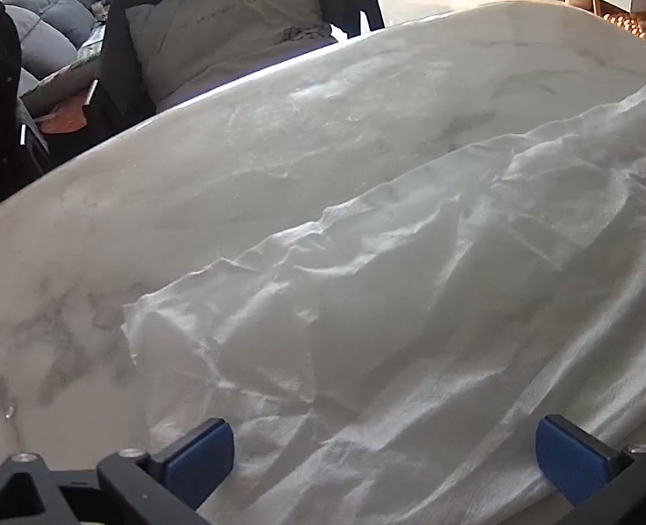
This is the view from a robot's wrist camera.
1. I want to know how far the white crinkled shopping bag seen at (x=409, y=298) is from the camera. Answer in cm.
18.1 centimetres
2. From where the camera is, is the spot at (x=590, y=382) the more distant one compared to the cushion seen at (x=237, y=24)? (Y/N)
N
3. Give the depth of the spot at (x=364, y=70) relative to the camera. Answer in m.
0.340 metres
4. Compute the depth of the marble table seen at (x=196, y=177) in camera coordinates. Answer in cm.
29.3 centimetres
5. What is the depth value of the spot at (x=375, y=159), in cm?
26.4 centimetres
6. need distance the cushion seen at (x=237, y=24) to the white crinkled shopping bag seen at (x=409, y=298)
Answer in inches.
34.1 inches
